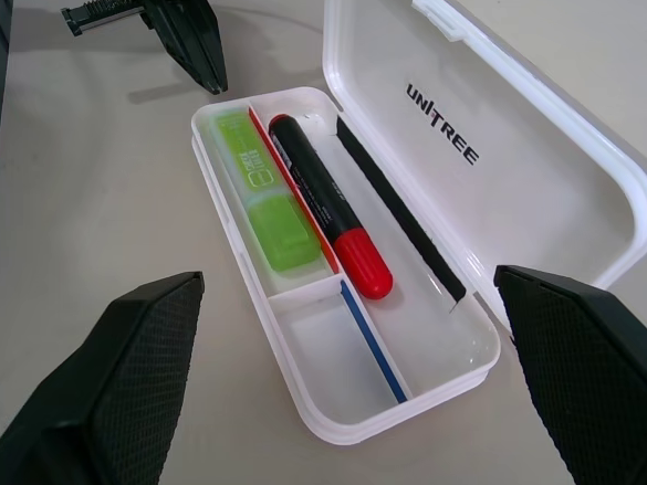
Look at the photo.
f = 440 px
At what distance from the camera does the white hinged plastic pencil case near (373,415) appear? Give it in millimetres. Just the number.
177
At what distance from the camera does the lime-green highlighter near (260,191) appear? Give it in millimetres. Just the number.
236
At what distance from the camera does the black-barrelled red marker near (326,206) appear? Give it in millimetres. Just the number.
226
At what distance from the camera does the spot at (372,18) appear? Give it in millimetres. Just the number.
236
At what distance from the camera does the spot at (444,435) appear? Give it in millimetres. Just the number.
172
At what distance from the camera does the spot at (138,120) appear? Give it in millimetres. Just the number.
281
